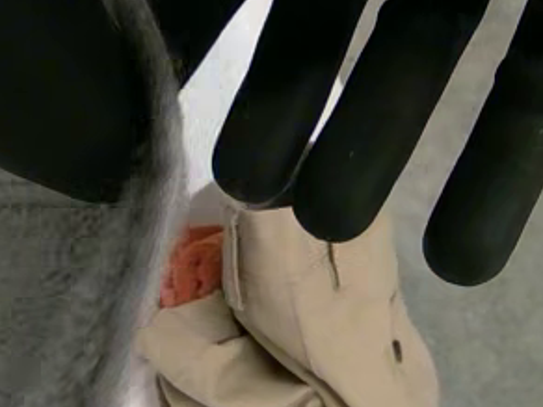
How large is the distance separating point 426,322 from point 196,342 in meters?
0.524

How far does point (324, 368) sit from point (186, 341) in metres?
0.072

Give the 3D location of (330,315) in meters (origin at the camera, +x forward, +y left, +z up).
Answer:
(0.382, -0.030, -0.059)

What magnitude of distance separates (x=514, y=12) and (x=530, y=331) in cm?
33.4

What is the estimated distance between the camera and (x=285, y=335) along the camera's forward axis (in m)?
0.371

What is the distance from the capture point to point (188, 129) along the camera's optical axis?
52.3cm

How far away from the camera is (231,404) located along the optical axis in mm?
372

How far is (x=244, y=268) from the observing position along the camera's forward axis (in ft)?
1.229

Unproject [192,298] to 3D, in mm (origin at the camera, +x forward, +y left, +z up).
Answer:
(432, 47, -57)

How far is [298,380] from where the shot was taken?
1.290 feet

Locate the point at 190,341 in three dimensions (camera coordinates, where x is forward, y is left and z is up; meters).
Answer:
(0.376, 0.042, -0.072)

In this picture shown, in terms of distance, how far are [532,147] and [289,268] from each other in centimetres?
25.0

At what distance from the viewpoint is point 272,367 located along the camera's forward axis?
15.81 inches

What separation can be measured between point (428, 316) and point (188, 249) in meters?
0.473

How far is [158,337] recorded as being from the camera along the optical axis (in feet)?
1.224

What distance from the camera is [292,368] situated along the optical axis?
38.8 cm

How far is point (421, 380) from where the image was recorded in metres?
0.478

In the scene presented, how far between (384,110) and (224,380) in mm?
274
